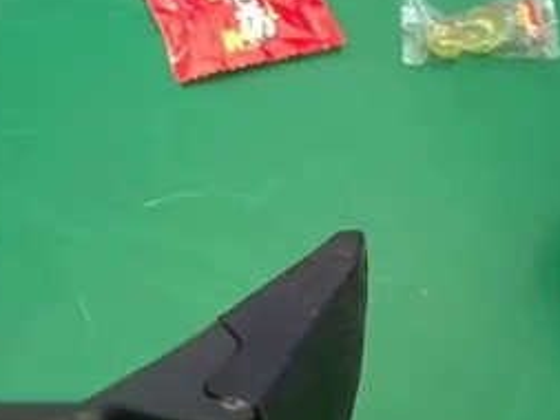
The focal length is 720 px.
What distance separates the surface at (16, 266) from the camera?
a) 26.2 cm
b) 45.4 cm
c) 15.2 cm
-> a
Could you check which is nearer to the camera, the surface at (494, 18) or the surface at (273, 213)?
a) the surface at (494, 18)
b) the surface at (273, 213)
-> b
Tell me the distance from the viewpoint to the surface at (341, 78).
a) 125.6 cm
b) 15.3 cm
c) 30.9 cm
d) 62.3 cm
-> c
